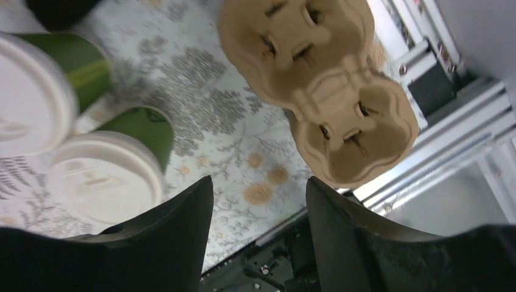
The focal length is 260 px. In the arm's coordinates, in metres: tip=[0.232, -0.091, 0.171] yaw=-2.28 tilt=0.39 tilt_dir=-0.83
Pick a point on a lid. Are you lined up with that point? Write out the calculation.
Lid: pixel (38, 100)
Where the gripper would land: (252, 94)
Offset right in the image ≈ -0.145 m
Offset up in the image ≈ 0.034 m (measured in the arm's xy plane; from this camera angle, the point appears below the landing spot)
Image right, in the arm's axes = (cos(yaw), sin(yaw)) = (cos(-2.28), sin(-2.28)) = (-0.651, -0.759)
Image up, in the arm's axes = (-sin(yaw), cos(yaw)) = (0.759, -0.651)
Move = offset right × image right + offset up × image up = -0.145 × (-0.651, -0.759) + 0.034 × (0.759, -0.651) = (0.120, 0.088) m
Goal = tip + move = (0.232, -0.091) + (0.120, 0.088) = (0.352, -0.003) m
Distance to move = √(0.120² + 0.088²) = 0.149 m
Lined up (within 0.02 m)? 0.149 ≥ 0.02, so no
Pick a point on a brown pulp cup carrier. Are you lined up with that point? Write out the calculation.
Brown pulp cup carrier: pixel (296, 42)
Where the gripper would land: (252, 94)
Offset right in the image ≈ 0.040 m
Offset up in the image ≈ 0.059 m
Image right, in the arm's axes = (cos(yaw), sin(yaw)) = (cos(-2.28), sin(-2.28)) = (-0.651, -0.759)
Image up, in the arm's axes = (-sin(yaw), cos(yaw)) = (0.759, -0.651)
Move = offset right × image right + offset up × image up = 0.040 × (-0.651, -0.759) + 0.059 × (0.759, -0.651) = (0.019, -0.069) m
Goal = tip + move = (0.232, -0.091) + (0.019, -0.069) = (0.251, -0.160) m
Distance to move = √(0.019² + (-0.069)²) = 0.072 m
Lined up (within 0.02 m)? 0.072 ≥ 0.02, so no
